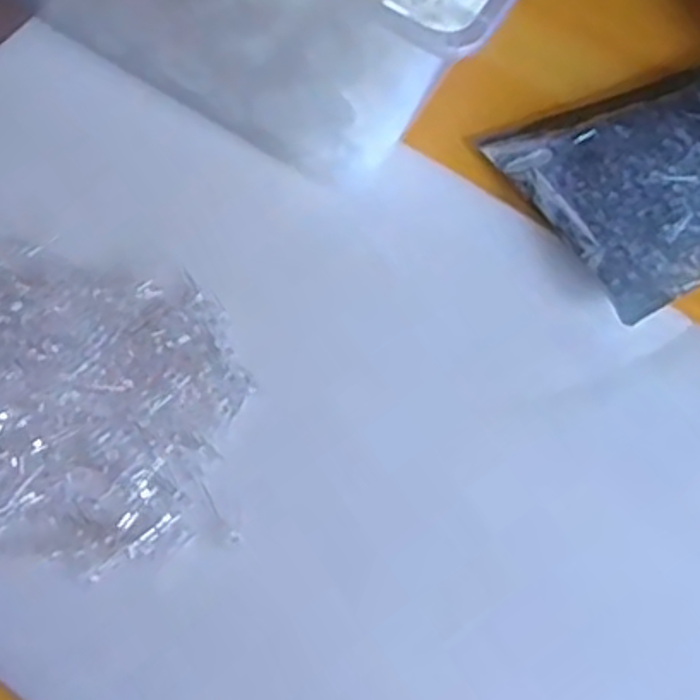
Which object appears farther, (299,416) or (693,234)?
(693,234)

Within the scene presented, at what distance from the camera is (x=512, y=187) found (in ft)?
1.752

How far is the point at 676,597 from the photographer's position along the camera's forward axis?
443 mm

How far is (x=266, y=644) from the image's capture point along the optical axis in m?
0.403

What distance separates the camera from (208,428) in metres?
0.427

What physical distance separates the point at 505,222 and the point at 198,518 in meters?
0.228

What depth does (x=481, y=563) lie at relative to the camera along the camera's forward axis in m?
0.432

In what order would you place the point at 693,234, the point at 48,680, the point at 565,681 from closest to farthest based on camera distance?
the point at 48,680 < the point at 565,681 < the point at 693,234

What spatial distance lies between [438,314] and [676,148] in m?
0.169

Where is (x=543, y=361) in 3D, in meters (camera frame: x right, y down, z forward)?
(0.092, 0.003, 0.482)

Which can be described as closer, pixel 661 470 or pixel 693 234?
pixel 661 470

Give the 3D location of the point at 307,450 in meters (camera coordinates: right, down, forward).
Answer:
(-0.019, 0.043, 0.436)

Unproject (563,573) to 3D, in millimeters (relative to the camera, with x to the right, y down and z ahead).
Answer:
(89, 92, 438)

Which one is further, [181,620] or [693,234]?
[693,234]

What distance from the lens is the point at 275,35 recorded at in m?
0.423

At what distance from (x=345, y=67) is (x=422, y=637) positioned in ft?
0.794

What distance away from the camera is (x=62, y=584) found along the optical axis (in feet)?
1.281

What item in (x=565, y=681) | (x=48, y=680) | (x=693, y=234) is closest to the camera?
(x=48, y=680)

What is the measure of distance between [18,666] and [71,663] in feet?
0.068

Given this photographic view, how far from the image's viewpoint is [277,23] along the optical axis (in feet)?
1.374

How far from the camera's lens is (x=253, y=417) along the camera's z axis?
43.5 centimetres

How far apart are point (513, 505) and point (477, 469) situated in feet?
0.069

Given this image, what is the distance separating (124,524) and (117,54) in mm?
240
